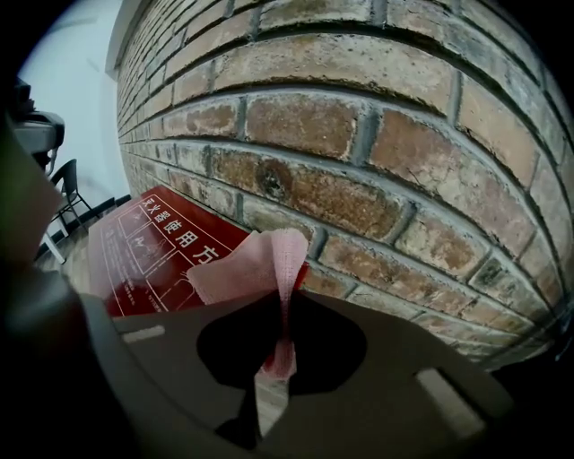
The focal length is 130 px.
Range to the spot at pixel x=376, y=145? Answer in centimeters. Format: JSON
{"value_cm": 8.2}
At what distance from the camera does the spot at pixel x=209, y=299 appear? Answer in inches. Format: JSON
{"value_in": 4.3}
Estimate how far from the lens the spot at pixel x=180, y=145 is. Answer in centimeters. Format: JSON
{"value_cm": 18.3}
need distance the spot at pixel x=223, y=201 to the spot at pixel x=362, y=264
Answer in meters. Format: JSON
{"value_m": 0.204}
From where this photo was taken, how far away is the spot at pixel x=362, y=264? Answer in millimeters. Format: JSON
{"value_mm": 134}
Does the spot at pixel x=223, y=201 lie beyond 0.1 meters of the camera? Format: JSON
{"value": true}
